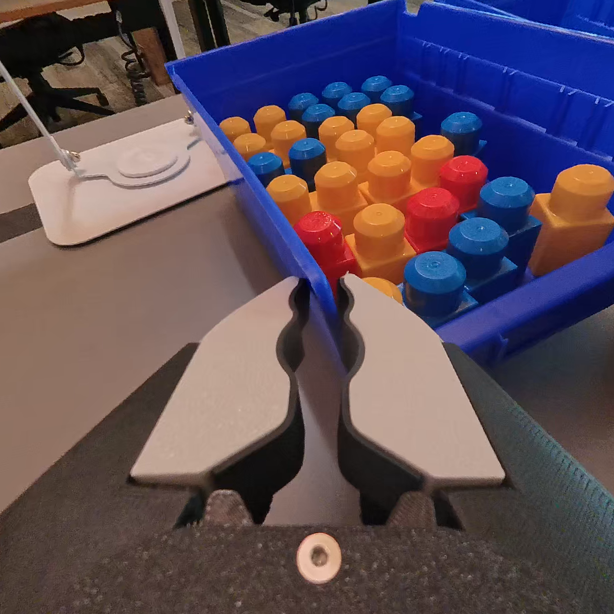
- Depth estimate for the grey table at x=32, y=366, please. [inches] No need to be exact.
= 10
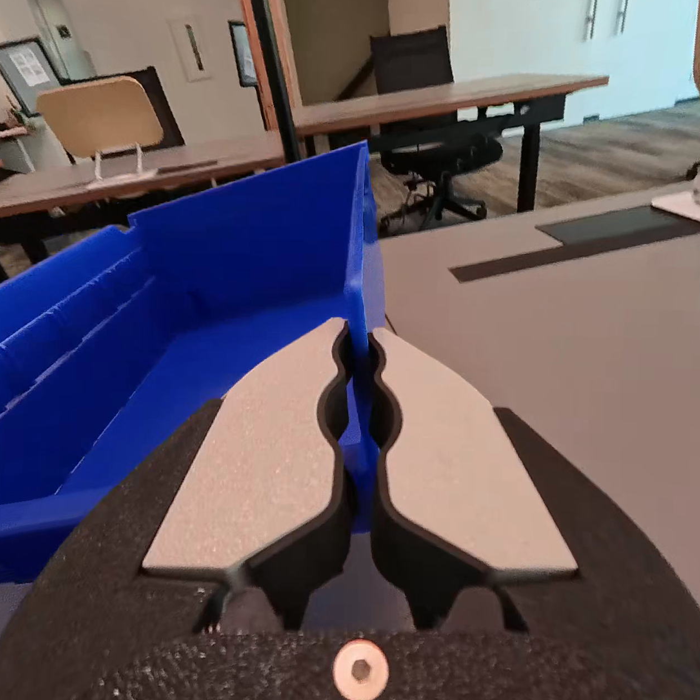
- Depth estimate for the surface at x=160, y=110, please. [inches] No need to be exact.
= 93
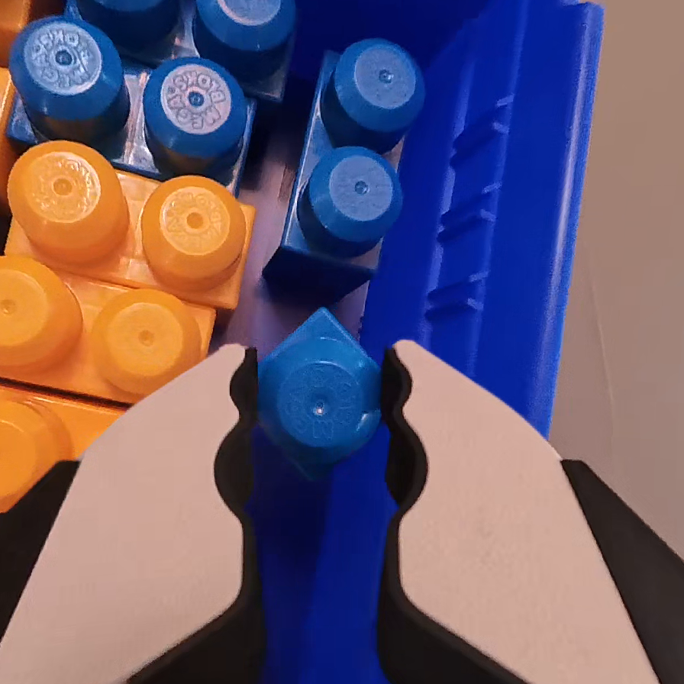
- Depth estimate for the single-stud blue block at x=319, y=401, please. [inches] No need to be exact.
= 5
